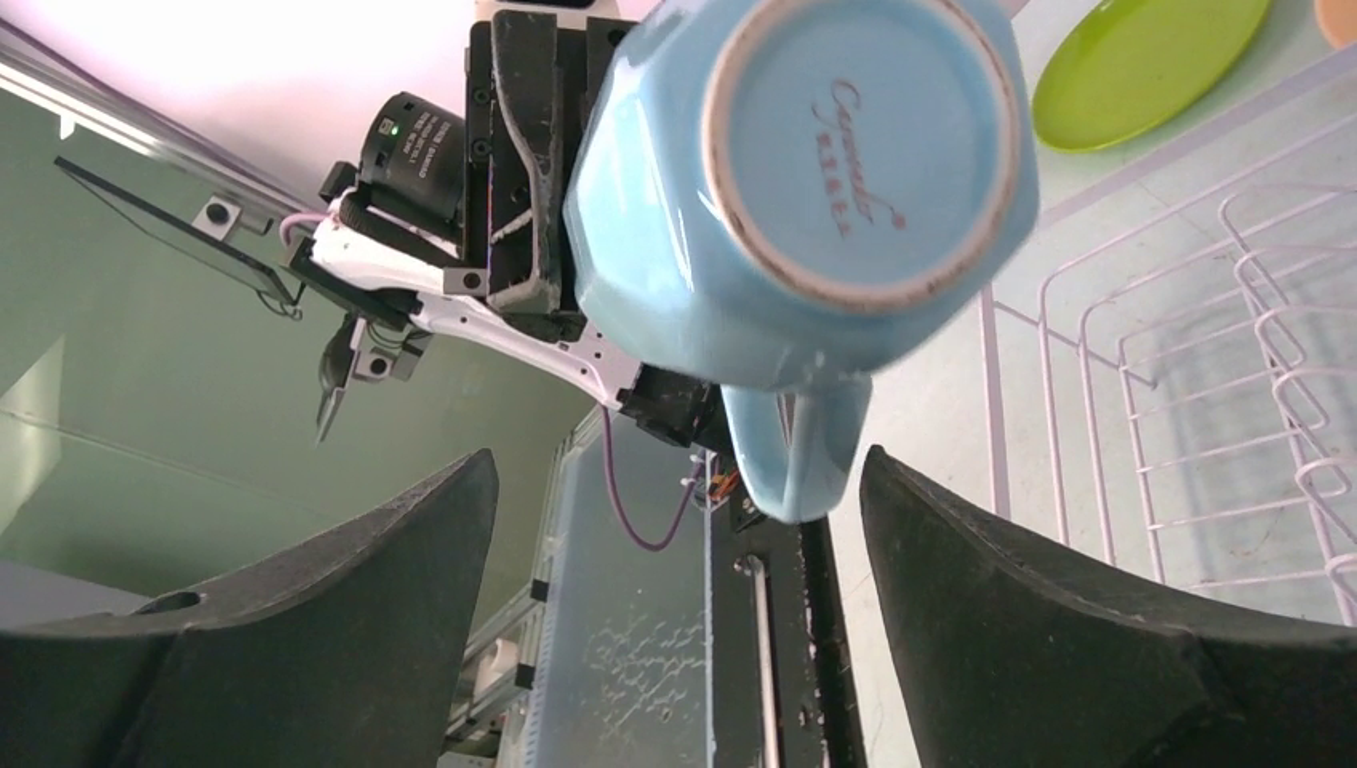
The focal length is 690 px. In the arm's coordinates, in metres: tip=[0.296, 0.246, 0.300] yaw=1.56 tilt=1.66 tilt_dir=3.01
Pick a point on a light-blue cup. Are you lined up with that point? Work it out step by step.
Light-blue cup: pixel (804, 192)
Going straight down, the gripper lands at: (1280, 756)
Error right in the image ≈ 0.066 m, after correcting for the viewing angle (in raw pixels, the point is left of the landing spot)
Error up in the image ≈ -0.014 m, after correcting for the viewing angle (in raw pixels, the point is above the landing spot)
Image right, in the arm's axes = (cos(yaw), sin(yaw)) = (cos(1.56), sin(1.56)) = (0.011, 1.000)
Image up, in the arm's axes = (-sin(yaw), cos(yaw)) = (-1.000, 0.011)
Move = error right × image right + error up × image up = 0.066 × (0.011, 1.000) + (-0.014) × (-1.000, 0.011) = (0.015, 0.066) m
New position = tip + move = (0.296, 0.246) + (0.015, 0.066) = (0.311, 0.312) m
Length of the move = √(0.015² + 0.066²) = 0.068 m
Lined up (within 0.02 m)? 0.068 ≥ 0.02, so no
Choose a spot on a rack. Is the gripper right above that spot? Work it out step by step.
Rack: pixel (1170, 328)
Going straight down, the gripper lands at: (1280, 756)
Error right in the image ≈ 0.067 m, after correcting for the viewing angle (in raw pixels, the point is left of the landing spot)
Error up in the image ≈ 0.199 m
Image right, in the arm's axes = (cos(yaw), sin(yaw)) = (cos(1.56), sin(1.56)) = (0.011, 1.000)
Image up, in the arm's axes = (-sin(yaw), cos(yaw)) = (-1.000, 0.011)
Move = error right × image right + error up × image up = 0.067 × (0.011, 1.000) + 0.199 × (-1.000, 0.011) = (-0.198, 0.069) m
New position = tip + move = (0.296, 0.246) + (-0.198, 0.069) = (0.098, 0.315) m
Length of the move = √((-0.198)² + 0.069²) = 0.210 m
Lined up (within 0.02 m)? 0.210 ≥ 0.02, so no
